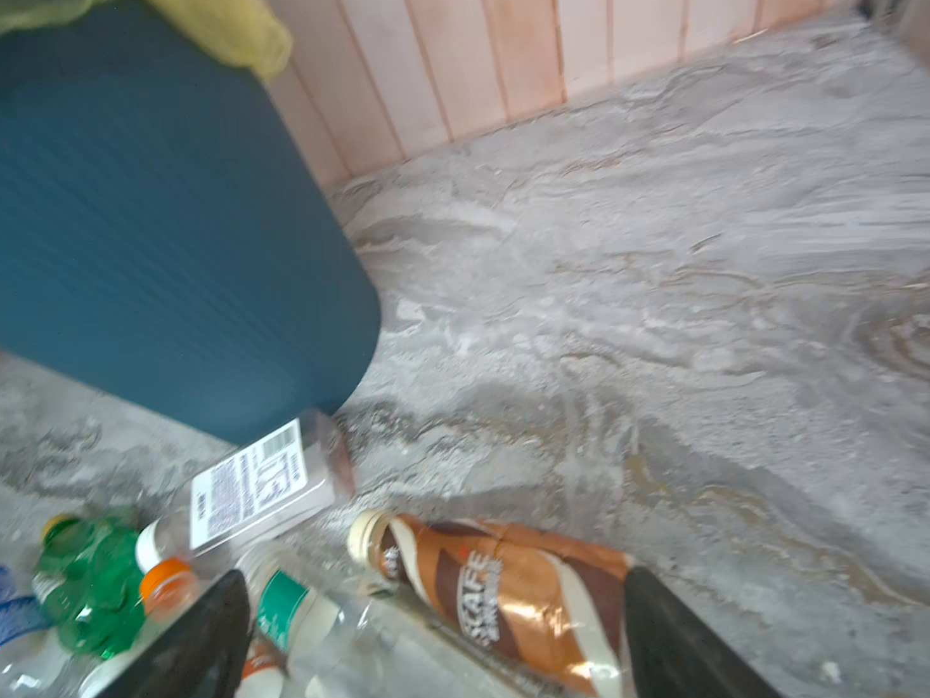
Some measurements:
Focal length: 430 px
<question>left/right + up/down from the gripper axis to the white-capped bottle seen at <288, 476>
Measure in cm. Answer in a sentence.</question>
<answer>The sideways and vertical offset from the gripper's axis to the white-capped bottle seen at <288, 476> is 9.7 cm to the left and 11.7 cm down.</answer>
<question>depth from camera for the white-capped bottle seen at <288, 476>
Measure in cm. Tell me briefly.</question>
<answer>29.1 cm, roughly.</answer>
